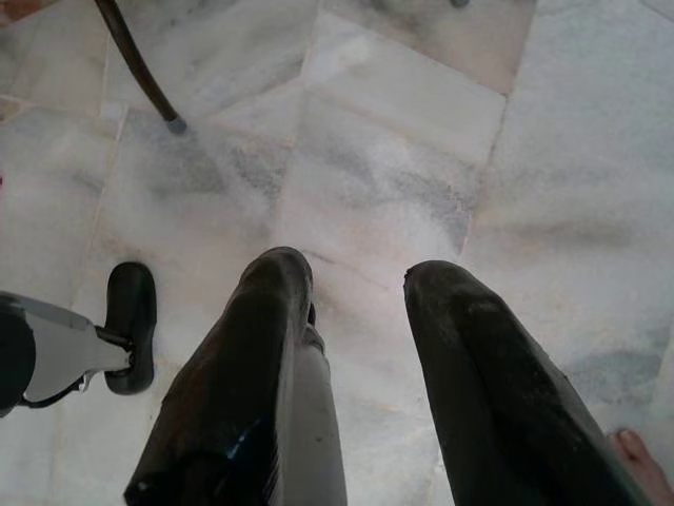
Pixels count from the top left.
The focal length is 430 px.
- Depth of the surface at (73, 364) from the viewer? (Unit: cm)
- The camera is separated from the surface at (73, 364) by 43.4 cm.
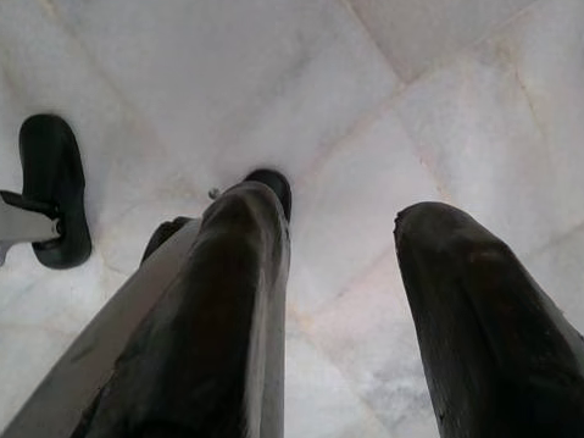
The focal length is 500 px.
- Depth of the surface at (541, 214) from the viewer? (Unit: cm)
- The camera is separated from the surface at (541, 214) by 63.4 cm.
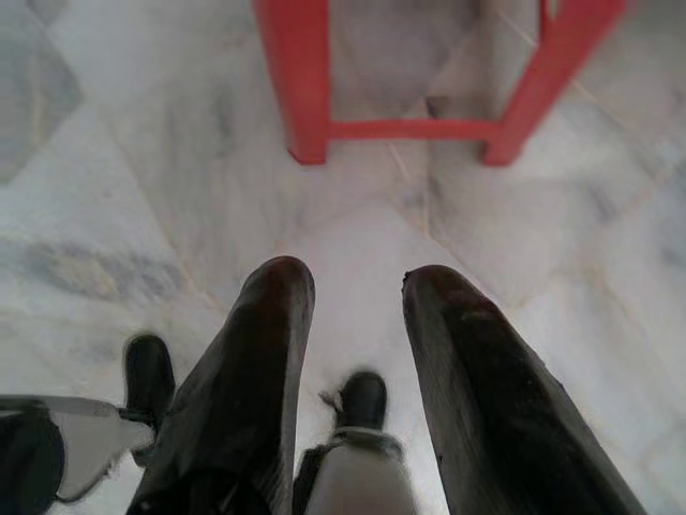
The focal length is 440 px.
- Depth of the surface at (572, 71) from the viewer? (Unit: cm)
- The camera is separated from the surface at (572, 71) by 38.7 cm.
